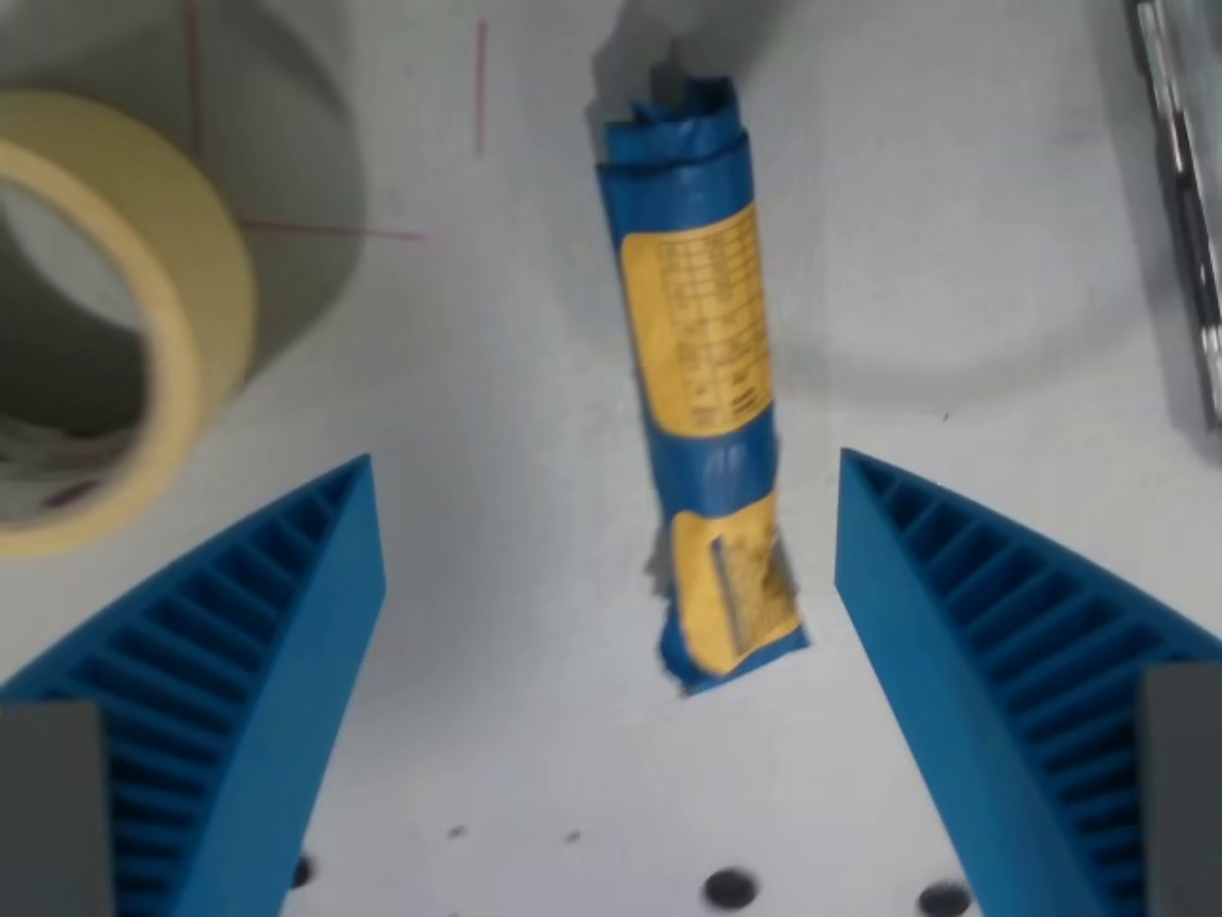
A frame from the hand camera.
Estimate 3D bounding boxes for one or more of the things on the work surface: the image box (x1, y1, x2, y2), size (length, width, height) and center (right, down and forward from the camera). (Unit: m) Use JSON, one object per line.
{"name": "blue and yellow wrapper", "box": [600, 80, 808, 692], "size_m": [0.146, 0.034, 0.036], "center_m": [0.023, -0.013, 0.282]}

